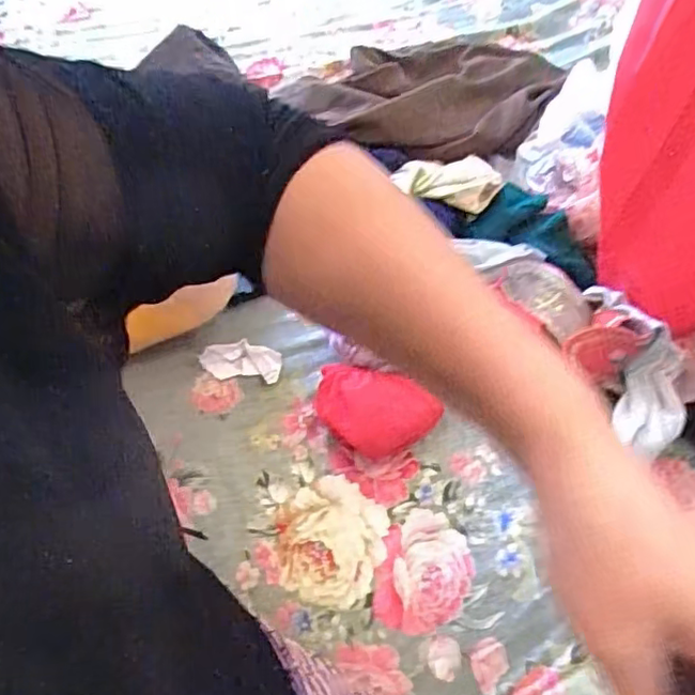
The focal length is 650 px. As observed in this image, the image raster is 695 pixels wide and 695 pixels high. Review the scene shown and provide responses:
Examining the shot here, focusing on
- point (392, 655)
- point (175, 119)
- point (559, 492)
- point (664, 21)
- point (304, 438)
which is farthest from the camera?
point (304, 438)

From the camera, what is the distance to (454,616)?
1.666 feet

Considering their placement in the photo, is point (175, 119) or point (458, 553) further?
point (458, 553)

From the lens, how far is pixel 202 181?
1.148 ft

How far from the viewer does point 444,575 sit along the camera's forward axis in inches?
20.45

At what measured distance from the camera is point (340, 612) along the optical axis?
0.52 m

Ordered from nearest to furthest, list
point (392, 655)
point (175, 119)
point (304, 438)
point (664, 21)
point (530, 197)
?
point (175, 119), point (664, 21), point (392, 655), point (304, 438), point (530, 197)

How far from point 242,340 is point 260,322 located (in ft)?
0.10

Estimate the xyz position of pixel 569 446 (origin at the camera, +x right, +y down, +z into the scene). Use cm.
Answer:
(7.9, 3.5, 23.3)

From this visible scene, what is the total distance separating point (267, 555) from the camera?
1.782 ft

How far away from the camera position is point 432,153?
733mm

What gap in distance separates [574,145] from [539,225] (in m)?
0.11

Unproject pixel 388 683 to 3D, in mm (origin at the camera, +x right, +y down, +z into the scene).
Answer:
(32, 258, 501)

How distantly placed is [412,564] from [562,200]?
399 millimetres

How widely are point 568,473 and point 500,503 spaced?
0.33 meters

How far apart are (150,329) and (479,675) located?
398 mm

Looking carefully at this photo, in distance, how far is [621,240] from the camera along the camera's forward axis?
592 millimetres

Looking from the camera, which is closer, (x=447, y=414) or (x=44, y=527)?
(x=44, y=527)

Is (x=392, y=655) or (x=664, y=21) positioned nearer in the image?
(x=664, y=21)

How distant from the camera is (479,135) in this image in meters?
0.72

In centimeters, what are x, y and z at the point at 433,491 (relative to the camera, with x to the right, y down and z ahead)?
(7.3, 12.2, 55.5)

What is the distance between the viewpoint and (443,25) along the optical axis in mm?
1006

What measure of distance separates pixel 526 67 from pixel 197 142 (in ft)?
2.03
